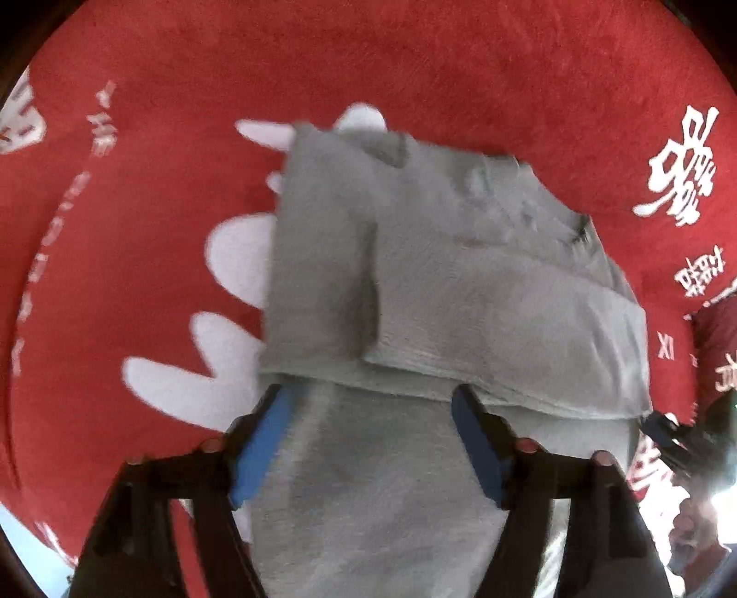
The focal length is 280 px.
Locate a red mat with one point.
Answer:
[414, 60]

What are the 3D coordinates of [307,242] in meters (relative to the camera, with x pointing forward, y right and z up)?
(0.158, -0.036, 0.041)

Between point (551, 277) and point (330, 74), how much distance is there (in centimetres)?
22.6

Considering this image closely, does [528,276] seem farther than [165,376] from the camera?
Yes

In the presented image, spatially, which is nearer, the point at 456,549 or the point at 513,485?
the point at 513,485

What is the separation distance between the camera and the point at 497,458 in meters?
0.070

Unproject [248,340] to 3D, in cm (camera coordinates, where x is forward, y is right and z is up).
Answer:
(14.1, -6.5, -1.4)

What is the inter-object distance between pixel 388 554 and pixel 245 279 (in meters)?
0.186

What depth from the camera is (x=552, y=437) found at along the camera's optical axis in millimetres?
170

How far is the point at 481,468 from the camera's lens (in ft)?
0.260

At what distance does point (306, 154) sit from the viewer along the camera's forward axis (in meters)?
0.167

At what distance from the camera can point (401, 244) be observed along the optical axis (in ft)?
0.555

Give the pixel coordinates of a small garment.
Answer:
(414, 285)

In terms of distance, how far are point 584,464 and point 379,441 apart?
0.106 meters

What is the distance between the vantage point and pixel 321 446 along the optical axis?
0.137m

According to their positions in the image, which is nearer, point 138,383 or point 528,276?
point 138,383

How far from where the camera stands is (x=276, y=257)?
152 mm

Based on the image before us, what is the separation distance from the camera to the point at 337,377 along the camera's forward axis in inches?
5.53

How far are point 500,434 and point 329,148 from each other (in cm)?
19.2
